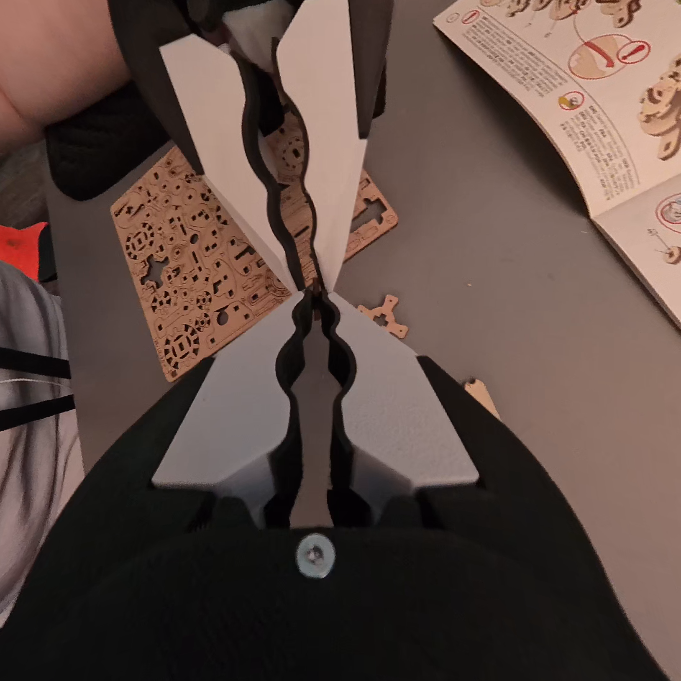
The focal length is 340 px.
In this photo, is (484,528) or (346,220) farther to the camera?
(346,220)

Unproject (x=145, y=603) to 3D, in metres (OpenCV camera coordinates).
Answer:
(-0.027, 0.035, 0.046)

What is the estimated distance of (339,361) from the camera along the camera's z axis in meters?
0.104

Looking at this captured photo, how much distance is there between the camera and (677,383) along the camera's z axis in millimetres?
140

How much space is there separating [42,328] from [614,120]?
0.431 meters

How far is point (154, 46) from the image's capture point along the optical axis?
10.4 cm

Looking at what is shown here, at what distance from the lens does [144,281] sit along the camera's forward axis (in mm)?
243

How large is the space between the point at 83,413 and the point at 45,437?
7.7 cm

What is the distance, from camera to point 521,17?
6.45 inches

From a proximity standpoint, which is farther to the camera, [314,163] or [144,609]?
[314,163]

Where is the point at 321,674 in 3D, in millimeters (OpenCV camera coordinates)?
(-3, 39, 42)

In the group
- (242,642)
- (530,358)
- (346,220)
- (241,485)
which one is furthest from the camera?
(530,358)

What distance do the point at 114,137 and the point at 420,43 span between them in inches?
9.21

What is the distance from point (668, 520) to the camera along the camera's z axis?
137 mm

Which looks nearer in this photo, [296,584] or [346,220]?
[296,584]

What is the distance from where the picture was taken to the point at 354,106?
11.0 cm

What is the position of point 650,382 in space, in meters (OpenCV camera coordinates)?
(0.122, 0.016, 0.142)

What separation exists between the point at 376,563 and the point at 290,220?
0.624ft

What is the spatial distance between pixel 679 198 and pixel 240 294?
216mm

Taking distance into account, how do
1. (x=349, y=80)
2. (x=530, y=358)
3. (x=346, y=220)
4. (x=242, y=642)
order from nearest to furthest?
(x=242, y=642)
(x=349, y=80)
(x=346, y=220)
(x=530, y=358)

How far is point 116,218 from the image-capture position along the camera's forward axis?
0.850 feet

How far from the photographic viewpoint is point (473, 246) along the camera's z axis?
0.556ft

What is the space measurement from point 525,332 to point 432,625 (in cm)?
13.9
